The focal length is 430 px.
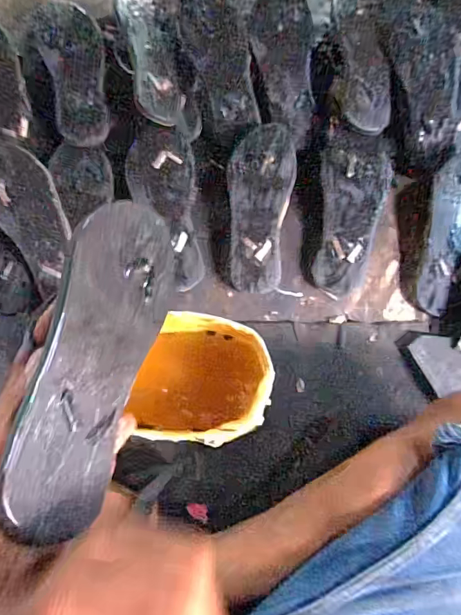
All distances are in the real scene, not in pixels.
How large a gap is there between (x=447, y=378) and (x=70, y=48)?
2.329ft

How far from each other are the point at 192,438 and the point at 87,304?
20.0cm

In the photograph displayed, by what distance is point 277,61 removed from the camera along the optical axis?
65.8 cm

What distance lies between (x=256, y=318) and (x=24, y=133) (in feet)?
1.50

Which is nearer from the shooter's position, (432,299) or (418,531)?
(418,531)

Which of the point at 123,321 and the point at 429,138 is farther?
the point at 429,138

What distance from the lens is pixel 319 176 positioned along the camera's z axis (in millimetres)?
623

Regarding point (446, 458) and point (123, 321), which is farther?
point (446, 458)

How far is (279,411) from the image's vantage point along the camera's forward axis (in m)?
0.55

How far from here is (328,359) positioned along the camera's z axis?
570 mm

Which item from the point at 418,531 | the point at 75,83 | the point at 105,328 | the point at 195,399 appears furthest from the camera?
the point at 75,83

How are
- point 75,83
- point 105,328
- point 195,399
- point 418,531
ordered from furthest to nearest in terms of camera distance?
point 75,83 → point 195,399 → point 418,531 → point 105,328

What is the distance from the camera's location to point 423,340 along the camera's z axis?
563mm

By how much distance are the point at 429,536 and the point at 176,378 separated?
0.29 m

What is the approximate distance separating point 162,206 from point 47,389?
1.378 feet

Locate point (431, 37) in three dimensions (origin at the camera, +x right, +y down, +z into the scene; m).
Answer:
(0.295, -0.396, 0.641)

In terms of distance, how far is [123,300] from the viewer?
12.37 inches

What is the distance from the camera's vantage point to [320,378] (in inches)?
22.06

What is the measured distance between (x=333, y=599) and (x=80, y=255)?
34.8 centimetres

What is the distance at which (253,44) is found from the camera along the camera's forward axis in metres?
0.66

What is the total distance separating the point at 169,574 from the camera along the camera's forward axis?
0.23 meters

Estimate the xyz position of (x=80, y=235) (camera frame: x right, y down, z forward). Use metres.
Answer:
(-0.101, -0.049, 0.290)

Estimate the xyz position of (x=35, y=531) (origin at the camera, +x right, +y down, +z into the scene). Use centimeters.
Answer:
(-10.5, 12.0, 22.9)
